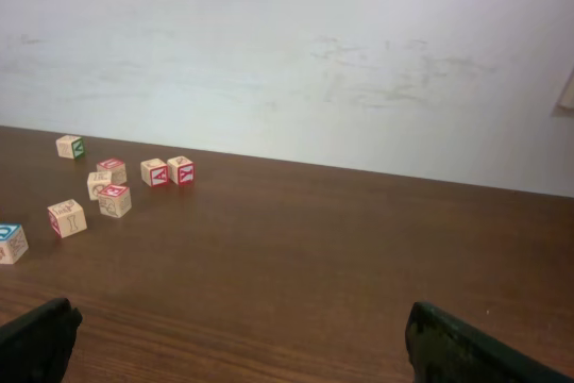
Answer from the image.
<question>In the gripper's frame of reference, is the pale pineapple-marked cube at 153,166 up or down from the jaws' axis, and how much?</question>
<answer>Down by 110mm.</answer>
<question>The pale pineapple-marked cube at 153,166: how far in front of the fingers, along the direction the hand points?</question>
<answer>410mm.</answer>
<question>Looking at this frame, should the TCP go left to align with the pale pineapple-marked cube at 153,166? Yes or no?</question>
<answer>Yes.</answer>
